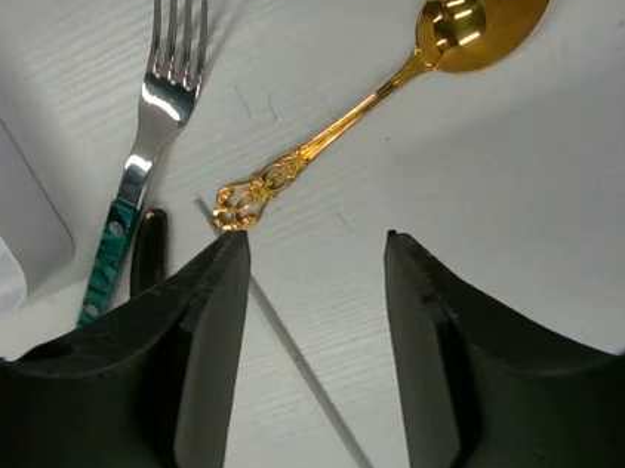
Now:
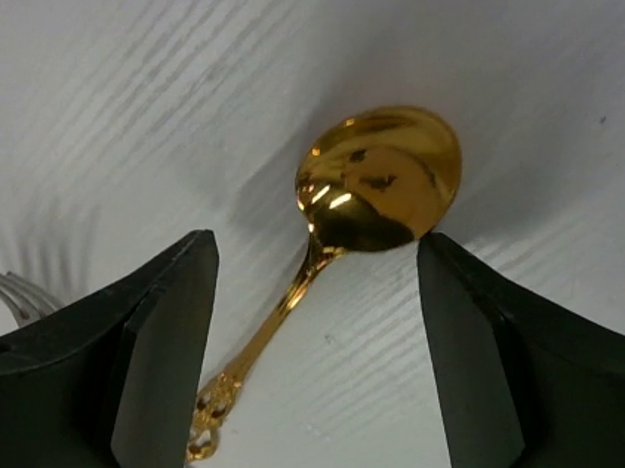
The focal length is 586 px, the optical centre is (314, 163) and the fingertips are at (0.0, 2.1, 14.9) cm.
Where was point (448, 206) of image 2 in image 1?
[519, 45]
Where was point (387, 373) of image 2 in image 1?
[420, 179]
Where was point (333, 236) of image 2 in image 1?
[433, 50]
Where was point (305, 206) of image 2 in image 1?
[422, 24]
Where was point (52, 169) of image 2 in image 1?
out of view
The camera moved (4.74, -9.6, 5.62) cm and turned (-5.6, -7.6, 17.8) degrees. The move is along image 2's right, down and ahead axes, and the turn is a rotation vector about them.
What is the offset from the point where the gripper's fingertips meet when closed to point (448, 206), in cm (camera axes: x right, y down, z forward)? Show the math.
Match in image 1: (519, 45)
Lens distortion: small
With the camera's turn undone = (519, 45) rotated by (5.6, 7.6, -17.8) degrees = (557, -99)
Disparity in y = -99 - 206 = -305 px
Pixels from centre = -99 - 163 = -262 px
Depth = (focal length · move down - pixels from centre · move ahead) / disparity = (586 · (-9.6) - (-262) · 5.62) / (-305) = (-5625.6 - (-1472.44)) / (-305) = -4153.16 / (-305) = 13.6 cm
Right of the camera = (x - centre x) · depth / focal length = (448 - 314) · 13.6 / 586 = 3.1 cm
Down from the camera = (y - centre y) · depth / focal length = (206 - 163) · 13.6 / 586 = 1.0 cm
From the fingertips = (right, down, depth) - fingertips = (3.1, 1.0, 13.6) - (0.0, 2.1, 14.9) = (3.1, -1.1, -1.3) cm
Between the fingers? maybe
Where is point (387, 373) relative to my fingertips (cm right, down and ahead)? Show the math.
Match in image 1: (420, 179)
Lens distortion: small
With the camera's turn undone = (420, 179) rotated by (5.6, 7.6, -17.8) degrees = (493, 75)
Disparity in y = 75 - 373 = -298 px
Pixels from centre = 75 - 163 = -88 px
Depth = (focal length · move down - pixels from centre · move ahead) / disparity = (586 · (-9.6) - (-88) · 5.62) / (-298) = (-5625.6 - (-494.56)) / (-298) = -5131.04 / (-298) = 17.2 cm
Right of the camera = (x - centre x) · depth / focal length = (387 - 314) · 17.2 / 586 = 2.1 cm
Down from the camera = (y - centre y) · depth / focal length = (373 - 163) · 17.2 / 586 = 6.2 cm
From the fingertips = (right, down, depth) - fingertips = (2.1, 6.2, 17.2) - (0.0, 2.1, 14.9) = (2.1, 4.1, 2.3) cm
Between the fingers? no
